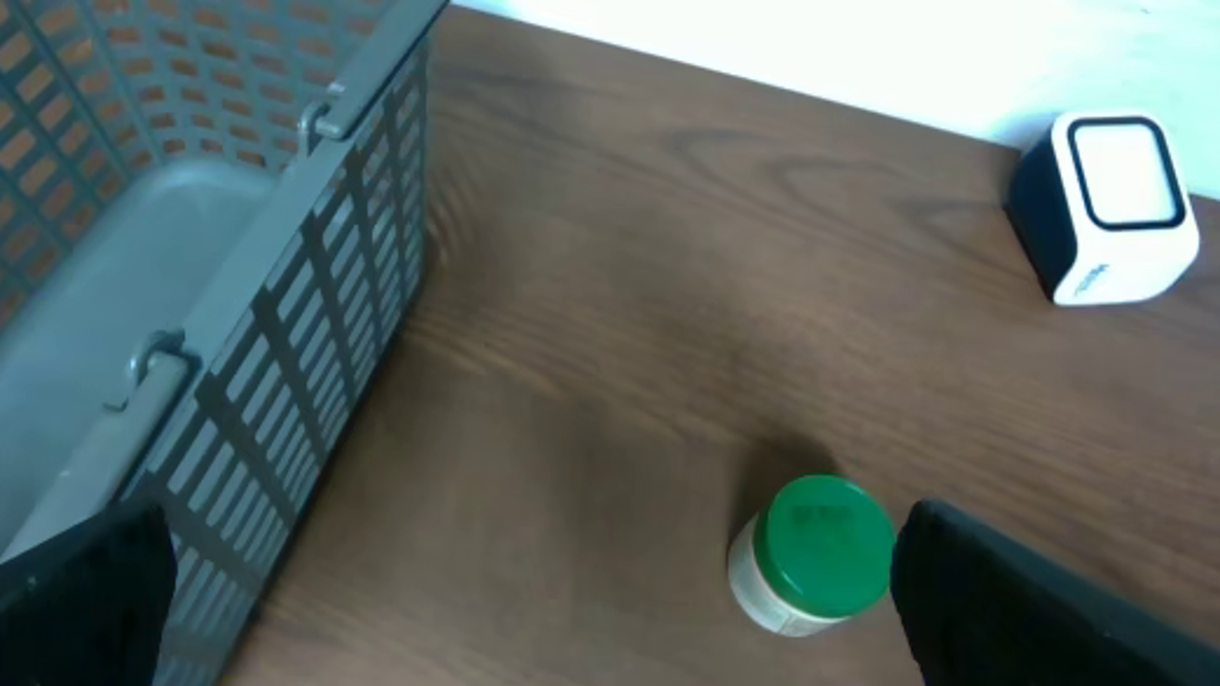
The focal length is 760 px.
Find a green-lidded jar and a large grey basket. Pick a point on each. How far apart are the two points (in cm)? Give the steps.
Green-lidded jar: pixel (811, 551), depth ≈ 37.4 cm
Large grey basket: pixel (104, 108), depth ≈ 49.7 cm
Difference in the image plane ≈ 48.5 cm
Depth difference = 49.7 − 37.4 = 12.3 cm
Total distance = √(difference in the image plane² + depth difference²) = √(48.5² + 12.3²) = 50.0 cm
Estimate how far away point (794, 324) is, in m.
0.54
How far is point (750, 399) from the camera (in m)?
0.51
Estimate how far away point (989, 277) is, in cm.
56.4
